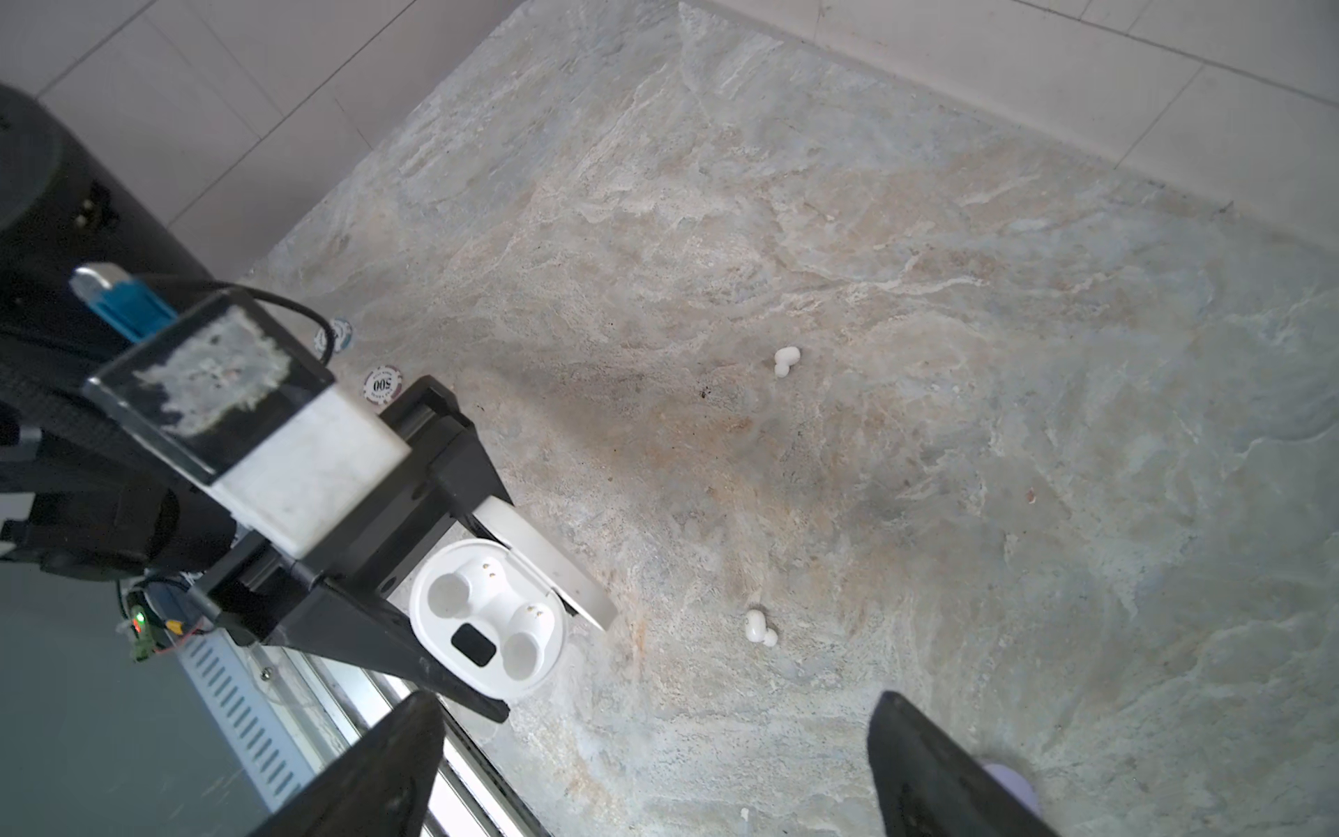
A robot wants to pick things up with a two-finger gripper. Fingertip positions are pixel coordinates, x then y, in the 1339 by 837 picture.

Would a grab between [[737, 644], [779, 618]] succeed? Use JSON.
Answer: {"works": true}

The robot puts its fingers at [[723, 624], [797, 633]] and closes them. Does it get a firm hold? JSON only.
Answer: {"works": true}

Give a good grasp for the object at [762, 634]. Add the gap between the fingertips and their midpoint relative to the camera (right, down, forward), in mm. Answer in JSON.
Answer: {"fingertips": [[757, 661], [762, 597]], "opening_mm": 43, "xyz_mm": [86, 125, 354]}

